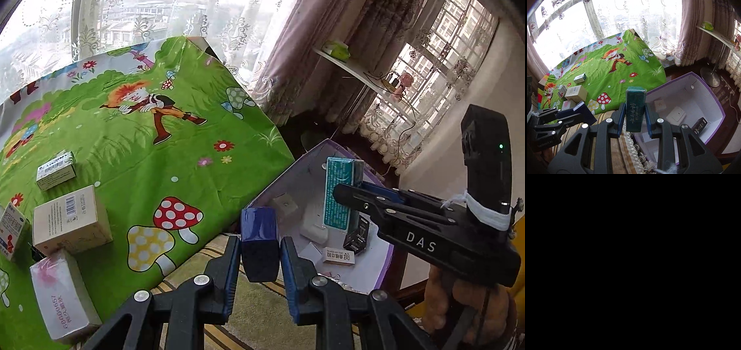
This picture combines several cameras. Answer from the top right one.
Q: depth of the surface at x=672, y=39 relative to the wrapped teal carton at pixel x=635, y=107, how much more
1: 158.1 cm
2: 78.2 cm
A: 2
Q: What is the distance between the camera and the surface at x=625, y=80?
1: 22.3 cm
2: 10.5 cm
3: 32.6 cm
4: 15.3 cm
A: 3
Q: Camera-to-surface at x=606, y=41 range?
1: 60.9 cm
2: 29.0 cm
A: 1
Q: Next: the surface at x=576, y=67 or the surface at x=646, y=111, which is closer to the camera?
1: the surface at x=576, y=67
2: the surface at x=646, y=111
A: 2
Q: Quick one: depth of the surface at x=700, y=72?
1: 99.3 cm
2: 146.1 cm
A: 1
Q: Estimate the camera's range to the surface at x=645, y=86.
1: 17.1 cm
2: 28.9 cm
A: 2
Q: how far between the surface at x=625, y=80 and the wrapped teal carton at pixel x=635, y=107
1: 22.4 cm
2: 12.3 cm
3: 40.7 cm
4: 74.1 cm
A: 1
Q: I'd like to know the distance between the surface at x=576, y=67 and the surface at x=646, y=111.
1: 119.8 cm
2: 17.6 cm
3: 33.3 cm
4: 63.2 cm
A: 4
